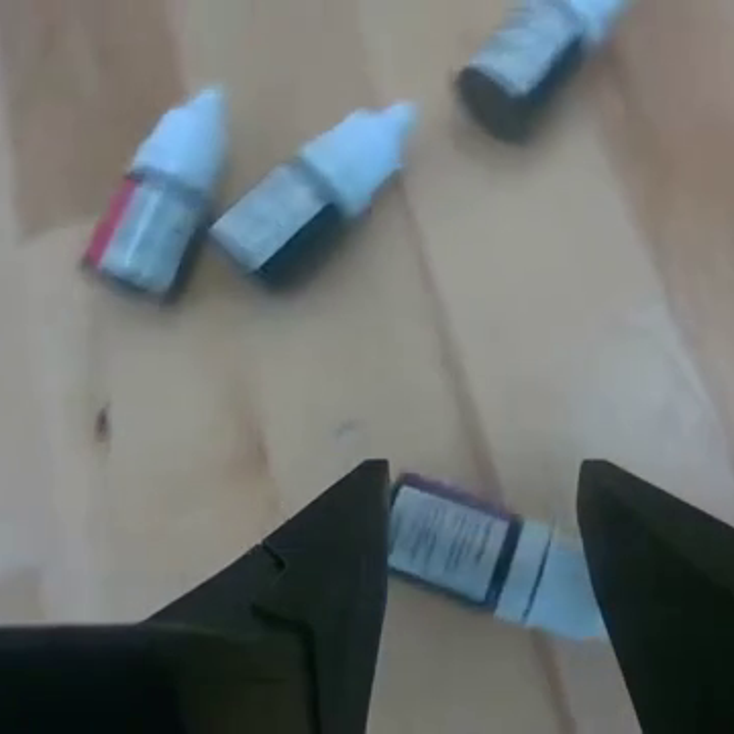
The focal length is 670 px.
How far in front of the tool tip does the white cap seen at 353,153 sit along the tool axis, ignoring sideways offset in centimeters? No need to be exact. Write numbers in words. Answer: Four centimetres
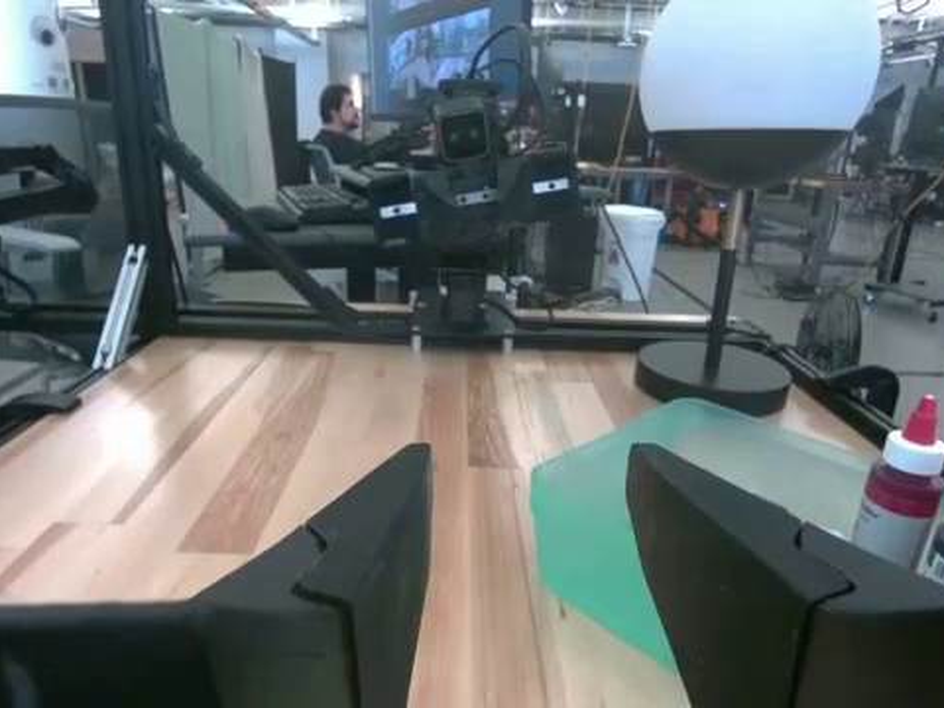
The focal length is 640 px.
How far in front of the tool tip does the bottle seen at 903,494 sit along the tool axis, ignoring sideways offset in centimeters? No need to be exact. Write numbers in words. Answer: Twenty centimetres
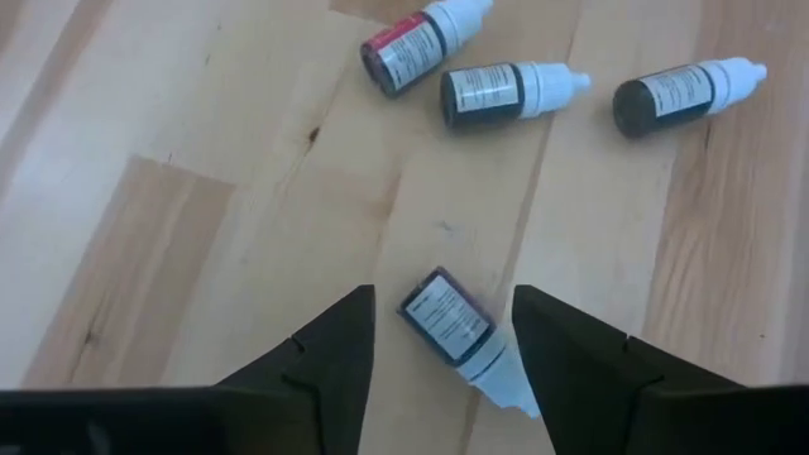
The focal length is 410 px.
How far in front of the tool tip does the small dark food coloring bottle seen at 503,92 sit along the tool axis, ignoring sideways offset in centimeters? No need to be exact. Write numbers in words. Answer: Four centimetres
